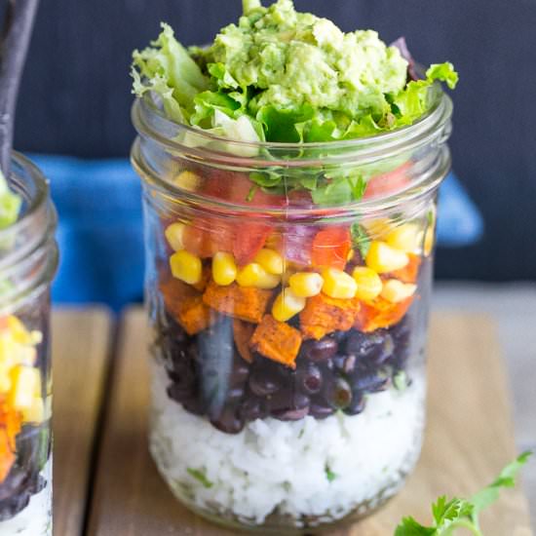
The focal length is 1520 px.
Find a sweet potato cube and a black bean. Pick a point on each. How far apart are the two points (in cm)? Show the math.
Sweet potato cube: at (238, 301), depth: about 39.9 cm
Black bean: at (370, 345), depth: about 40.8 cm
Gap in the image plane: about 3.7 cm
Depth gap = 40.8 - 39.9 = 0.9 cm
Total distance = sqrt(gap in the image plane^2 + depth gap^2) = sqrt(3.7^2 + 0.9^2) = 3.8 cm
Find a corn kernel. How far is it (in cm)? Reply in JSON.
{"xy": [23, 386], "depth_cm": 36.5}
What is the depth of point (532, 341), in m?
0.591
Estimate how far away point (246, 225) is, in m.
0.395
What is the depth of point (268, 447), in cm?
41.4
